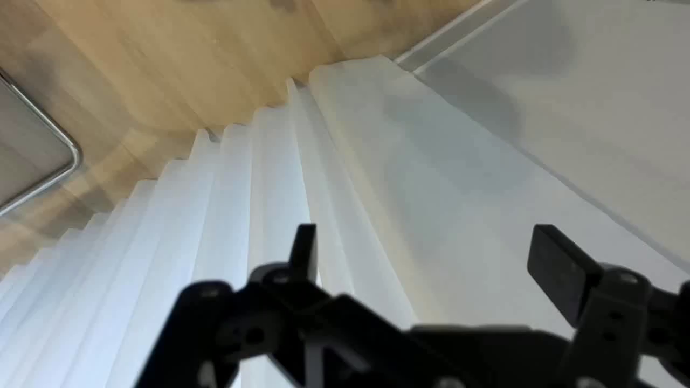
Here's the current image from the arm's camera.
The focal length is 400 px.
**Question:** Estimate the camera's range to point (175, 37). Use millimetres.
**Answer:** 1083 mm.

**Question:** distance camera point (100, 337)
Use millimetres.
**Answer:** 636 mm.

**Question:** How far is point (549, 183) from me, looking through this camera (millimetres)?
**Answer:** 578 mm.

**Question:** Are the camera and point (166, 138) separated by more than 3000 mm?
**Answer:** No.

